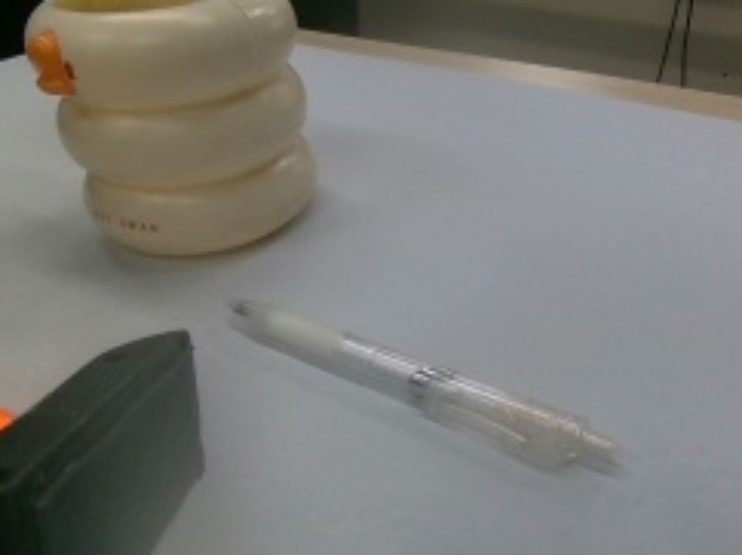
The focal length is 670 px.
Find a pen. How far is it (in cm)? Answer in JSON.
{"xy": [421, 384], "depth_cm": 20.9}
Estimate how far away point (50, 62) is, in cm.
22.9
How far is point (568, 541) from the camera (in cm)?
17.0
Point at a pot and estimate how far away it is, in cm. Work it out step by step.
Position in the image: (179, 111)
Endpoints: (60, 127), (303, 97)
Apparent span = √((303 − 60)² + (127 − 97)²) = 245 px
Real span ≈ 9.3 cm
Distance from the camera = focal length × real span ÷ apparent span = 670 × 9.3 ÷ 245 = 25.4 cm
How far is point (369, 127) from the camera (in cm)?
39.4
